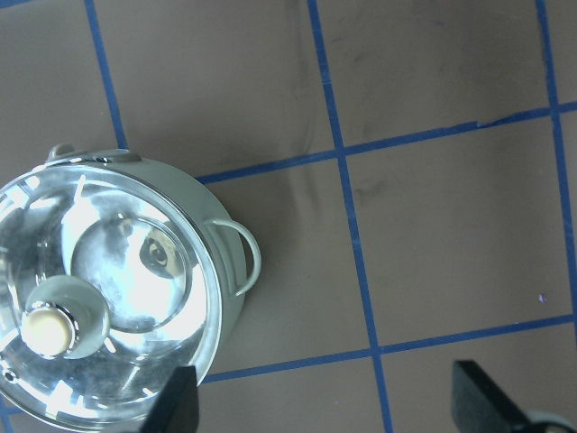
**Question:** quick q: pixel (x=273, y=226) under 90 cm from the cam? (yes/no)
**Answer:** yes

**Question:** Which is at less depth: pixel (x=298, y=389) or pixel (x=497, y=18)?
**Answer:** The closer one is pixel (x=497, y=18).

**Question:** Tell me: pixel (x=132, y=400) or pixel (x=265, y=22), which is nearer the camera?
**Answer:** It looks like pixel (x=132, y=400) is nearer.

**Question:** What distance separates pixel (x=416, y=376) from the camera?
**Answer:** Looks like 50.1 cm.

**Question:** what is distance between pixel (x=298, y=389) and pixel (x=384, y=406)
**Answer:** Somewhere around 10.7 cm.

**Question:** Pixel (x=384, y=406) is how far from the camera?
**Answer:** Maybe 50.8 cm.

**Question:** what's the real distance pixel (x=265, y=22) to pixel (x=132, y=400)
**Answer:** About 40.4 cm.

**Question:** What distance is there between pixel (x=416, y=376) and pixel (x=497, y=18)?
**Answer:** Approximately 41.4 cm.

